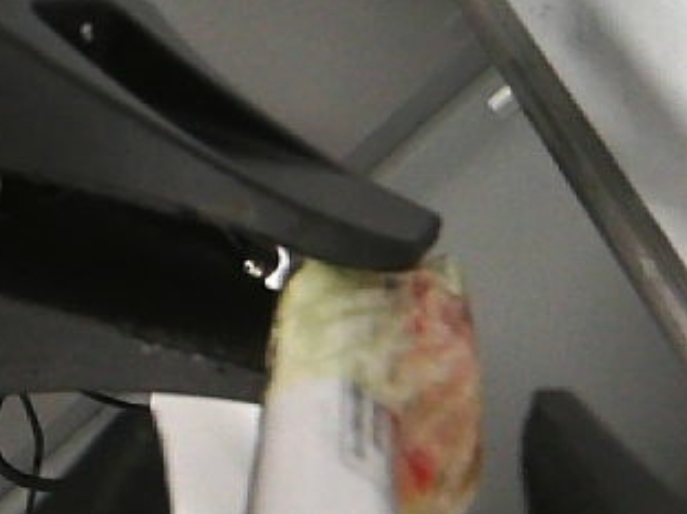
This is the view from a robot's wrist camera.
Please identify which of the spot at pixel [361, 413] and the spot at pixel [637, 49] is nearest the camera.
the spot at pixel [361, 413]

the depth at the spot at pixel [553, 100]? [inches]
11.2in

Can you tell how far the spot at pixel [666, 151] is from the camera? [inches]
9.4in

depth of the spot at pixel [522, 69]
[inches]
11.7in

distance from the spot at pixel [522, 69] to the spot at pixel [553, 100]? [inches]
0.6in

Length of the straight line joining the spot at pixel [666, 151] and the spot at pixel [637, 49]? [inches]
0.9in

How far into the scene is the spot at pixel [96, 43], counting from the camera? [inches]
6.1in

